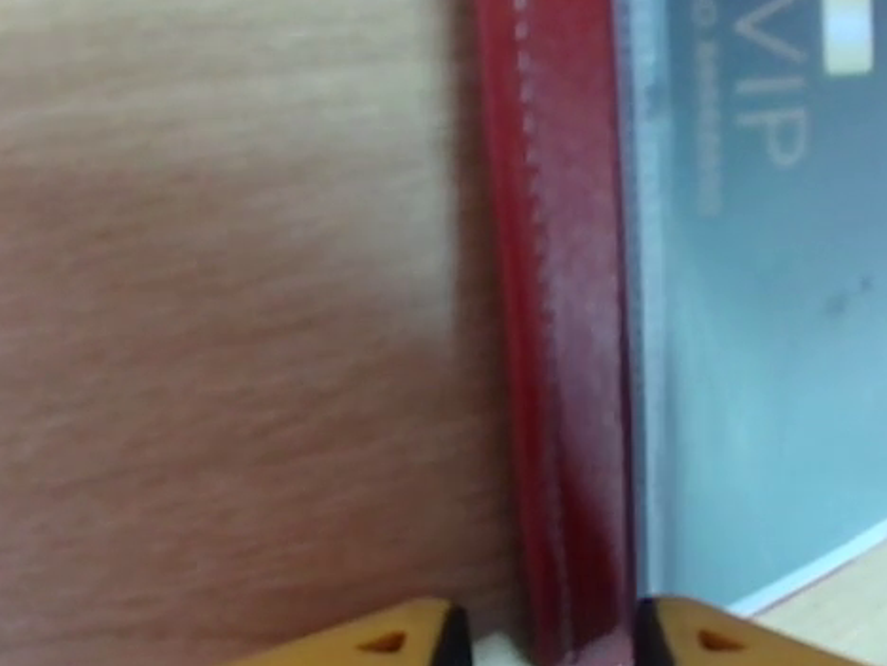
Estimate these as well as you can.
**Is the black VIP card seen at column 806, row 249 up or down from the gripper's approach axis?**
Up

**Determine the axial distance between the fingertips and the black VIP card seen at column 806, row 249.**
~2.4 cm

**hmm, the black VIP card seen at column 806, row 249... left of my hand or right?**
Right

